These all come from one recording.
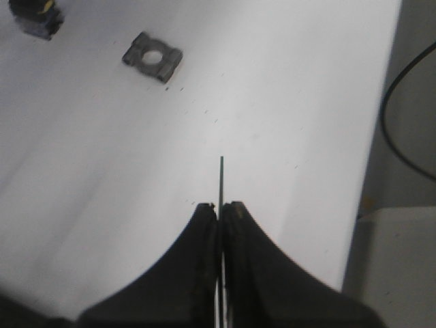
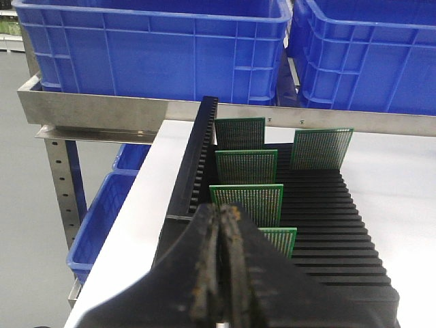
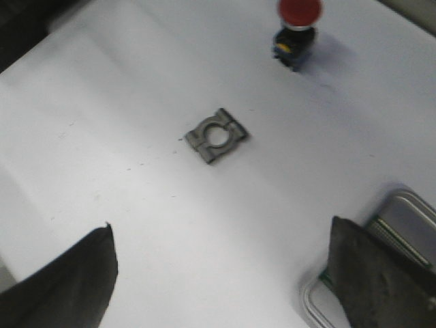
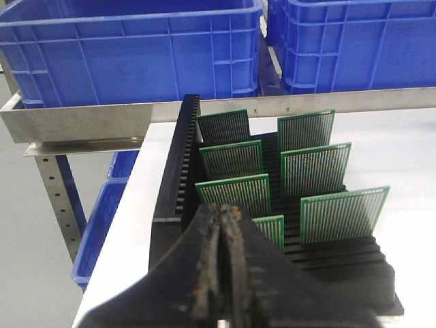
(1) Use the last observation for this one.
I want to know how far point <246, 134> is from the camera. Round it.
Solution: 41 cm
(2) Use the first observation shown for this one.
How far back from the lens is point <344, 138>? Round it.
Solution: 34 cm
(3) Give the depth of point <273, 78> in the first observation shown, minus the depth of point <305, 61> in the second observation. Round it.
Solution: -23 cm
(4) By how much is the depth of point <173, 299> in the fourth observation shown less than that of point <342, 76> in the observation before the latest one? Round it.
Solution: 30 cm
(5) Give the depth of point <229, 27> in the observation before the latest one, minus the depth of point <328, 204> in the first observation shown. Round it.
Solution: 8 cm
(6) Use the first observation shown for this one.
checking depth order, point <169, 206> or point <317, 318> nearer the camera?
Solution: point <317, 318>
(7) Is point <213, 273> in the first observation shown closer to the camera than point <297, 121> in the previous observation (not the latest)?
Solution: yes
